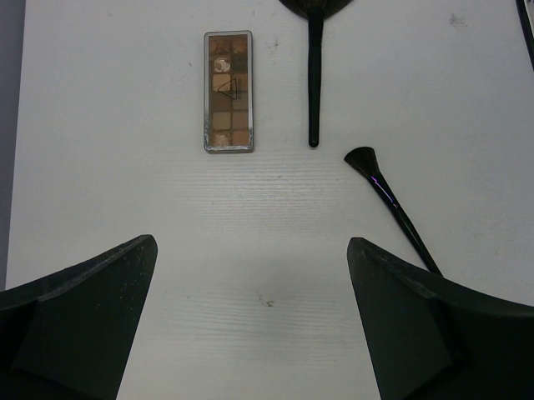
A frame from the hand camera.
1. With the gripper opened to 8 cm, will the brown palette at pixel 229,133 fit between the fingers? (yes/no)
Yes.
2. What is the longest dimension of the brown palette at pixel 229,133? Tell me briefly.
around 13.0 cm
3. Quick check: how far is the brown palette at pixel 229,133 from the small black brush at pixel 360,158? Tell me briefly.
approx 13.7 cm
